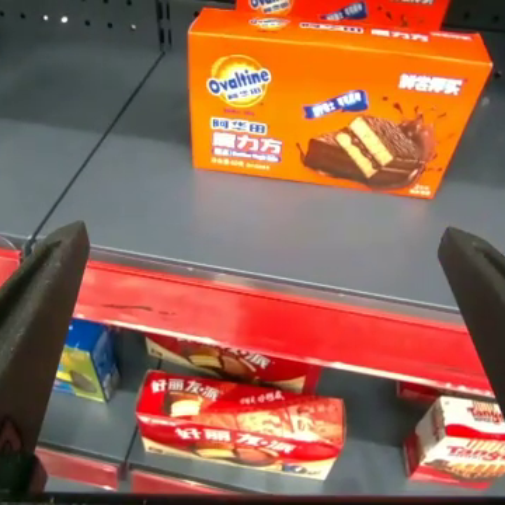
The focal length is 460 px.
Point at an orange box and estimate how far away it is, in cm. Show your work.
Pixel: (331, 104)
Edge pixels: (190, 90), (468, 117)
Span in pixels = √((468 - 190)² + (117 - 90)²) = 279 px
Actual span ≈ 16.5 cm
Distance = focal length · actual span / span in pixels = 460 · 16.5 / 279 = 27.2 cm
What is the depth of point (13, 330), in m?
0.083
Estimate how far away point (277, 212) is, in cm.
29.9
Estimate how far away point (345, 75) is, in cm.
26.0
